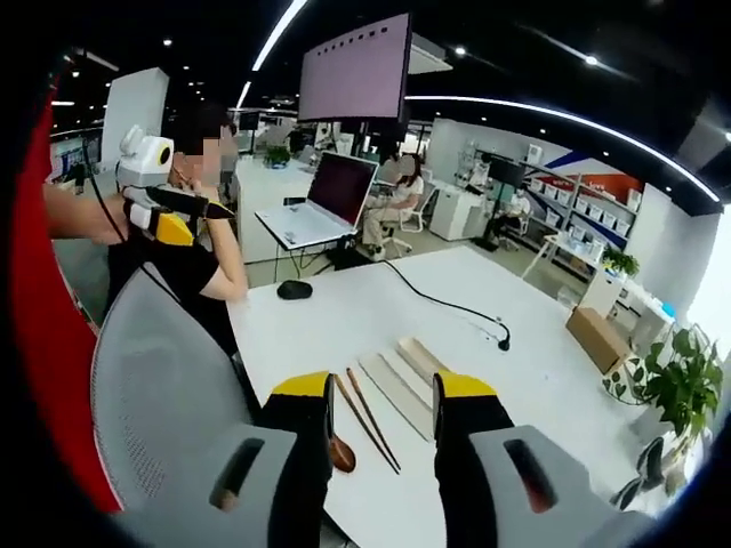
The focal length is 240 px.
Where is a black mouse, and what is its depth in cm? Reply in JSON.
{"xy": [295, 291], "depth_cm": 63.2}
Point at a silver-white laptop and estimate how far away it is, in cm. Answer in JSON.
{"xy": [327, 200], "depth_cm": 90.3}
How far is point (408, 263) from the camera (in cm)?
97.2
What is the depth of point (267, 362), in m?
0.433
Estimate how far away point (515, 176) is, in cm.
359.3
